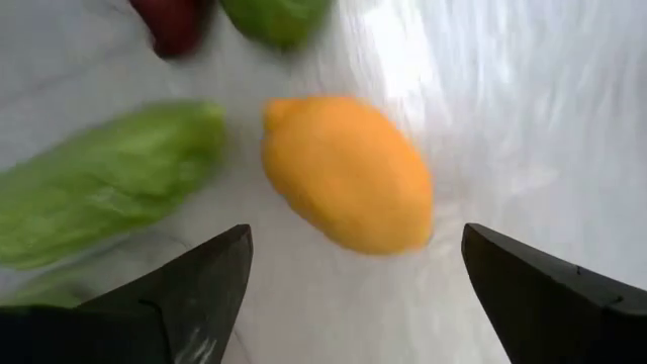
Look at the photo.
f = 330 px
| gripper approach distance the pale green leafy vegetable at pixel x=102, y=182 (mm) | 21 |
| lateral correction for the pale green leafy vegetable at pixel x=102, y=182 | left |
| Up or down in image to aim the fingers at the pale green leafy vegetable at pixel x=102, y=182 | up |
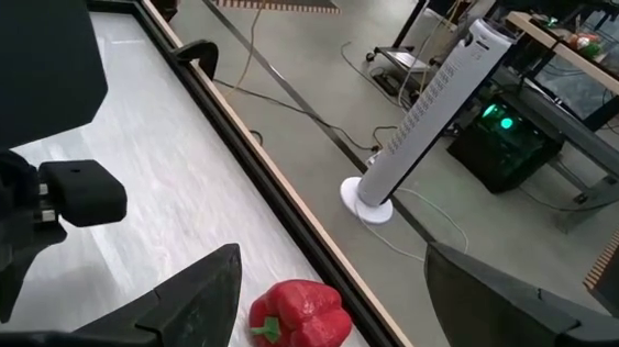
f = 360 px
| gripper approach distance the loose red pepper at pixel x=298, y=323 (mm) | 129 |
| lateral correction for the loose red pepper at pixel x=298, y=323 | left |
| Up or down in image to aim the fingers at the loose red pepper at pixel x=298, y=323 | down |
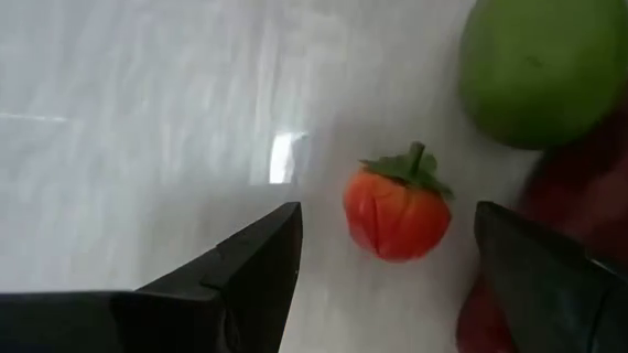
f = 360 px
| lateral correction for the green fruit at pixel x=547, y=50 | right |
| Up or down in image to aim the fingers at the green fruit at pixel x=547, y=50 | up |
